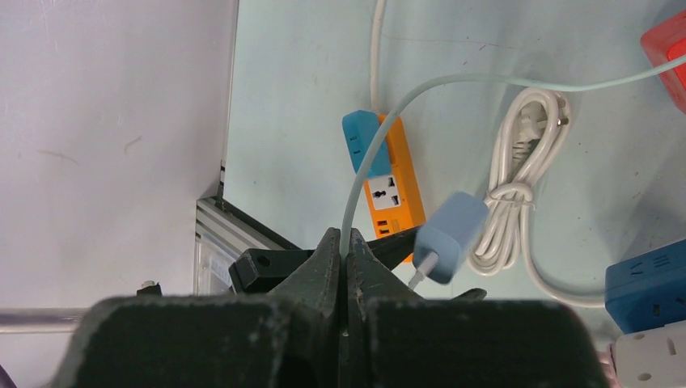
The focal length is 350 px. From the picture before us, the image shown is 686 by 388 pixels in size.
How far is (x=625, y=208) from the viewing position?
10.85 inches

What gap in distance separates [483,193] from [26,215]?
0.581 meters

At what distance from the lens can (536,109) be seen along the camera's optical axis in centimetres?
27.5

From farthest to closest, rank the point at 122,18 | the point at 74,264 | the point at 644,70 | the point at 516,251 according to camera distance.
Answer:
the point at 74,264, the point at 122,18, the point at 516,251, the point at 644,70

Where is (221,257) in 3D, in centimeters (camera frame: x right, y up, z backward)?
(-23.4, -11.7, -65.4)

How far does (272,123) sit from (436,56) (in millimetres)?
257

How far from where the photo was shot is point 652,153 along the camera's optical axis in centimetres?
26.0

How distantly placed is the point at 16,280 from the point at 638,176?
0.737 m

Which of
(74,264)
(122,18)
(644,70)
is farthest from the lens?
(74,264)

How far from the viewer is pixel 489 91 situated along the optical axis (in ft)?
1.054

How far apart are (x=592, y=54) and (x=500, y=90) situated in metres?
0.071

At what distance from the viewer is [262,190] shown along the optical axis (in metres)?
0.545

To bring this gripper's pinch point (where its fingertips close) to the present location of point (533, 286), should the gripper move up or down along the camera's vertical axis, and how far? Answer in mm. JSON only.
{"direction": "down", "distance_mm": 69}

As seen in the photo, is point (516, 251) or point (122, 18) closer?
point (516, 251)

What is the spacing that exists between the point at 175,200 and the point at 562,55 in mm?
617

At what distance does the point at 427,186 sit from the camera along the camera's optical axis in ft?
1.235

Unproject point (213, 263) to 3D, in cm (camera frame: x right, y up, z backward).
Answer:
(-25.8, -13.3, -67.5)

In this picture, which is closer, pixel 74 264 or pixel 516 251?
pixel 516 251

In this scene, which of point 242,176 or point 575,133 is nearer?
point 575,133

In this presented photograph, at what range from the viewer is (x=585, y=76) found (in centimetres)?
27.6

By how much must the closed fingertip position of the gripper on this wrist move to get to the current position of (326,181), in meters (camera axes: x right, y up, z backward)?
(-0.025, 0.036, -0.313)

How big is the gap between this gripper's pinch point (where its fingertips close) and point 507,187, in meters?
0.202

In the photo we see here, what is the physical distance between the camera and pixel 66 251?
52.2 centimetres

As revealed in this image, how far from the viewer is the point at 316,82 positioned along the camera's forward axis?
442 millimetres

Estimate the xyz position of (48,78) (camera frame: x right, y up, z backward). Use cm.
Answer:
(-37.2, 14.6, -43.1)

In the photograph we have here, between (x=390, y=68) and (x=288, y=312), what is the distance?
0.379 m

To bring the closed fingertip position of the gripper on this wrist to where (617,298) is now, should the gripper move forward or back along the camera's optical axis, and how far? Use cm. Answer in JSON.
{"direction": "forward", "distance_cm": 6.5}
